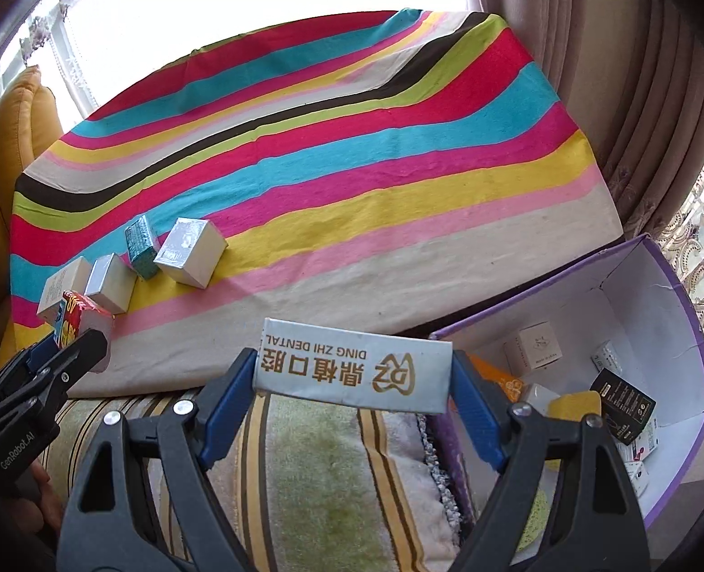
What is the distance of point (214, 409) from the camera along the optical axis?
7.1 cm

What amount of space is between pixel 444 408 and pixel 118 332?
0.867 ft

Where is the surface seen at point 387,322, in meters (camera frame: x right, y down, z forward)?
(0.022, 0.023, 0.170)

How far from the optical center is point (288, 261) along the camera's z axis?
20.1 cm

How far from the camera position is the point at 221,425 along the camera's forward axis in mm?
71

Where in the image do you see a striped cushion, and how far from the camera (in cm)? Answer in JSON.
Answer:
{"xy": [326, 483], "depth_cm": 10.5}

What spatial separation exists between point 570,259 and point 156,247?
1.179 ft

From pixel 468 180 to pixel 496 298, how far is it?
12.3 cm

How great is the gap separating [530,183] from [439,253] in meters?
0.144

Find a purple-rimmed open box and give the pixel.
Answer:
[666,311]

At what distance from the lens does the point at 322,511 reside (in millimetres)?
93

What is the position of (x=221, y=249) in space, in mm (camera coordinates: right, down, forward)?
(-106, -29, 207)

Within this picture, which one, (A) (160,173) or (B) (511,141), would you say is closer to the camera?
(B) (511,141)

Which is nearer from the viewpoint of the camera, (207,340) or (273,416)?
(273,416)

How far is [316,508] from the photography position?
0.094m

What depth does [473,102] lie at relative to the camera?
0.934 ft

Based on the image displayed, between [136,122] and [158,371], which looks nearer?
[158,371]

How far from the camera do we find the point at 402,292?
18.0 centimetres

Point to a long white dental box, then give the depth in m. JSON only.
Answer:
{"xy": [353, 372], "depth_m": 0.098}

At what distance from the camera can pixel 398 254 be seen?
19.5cm
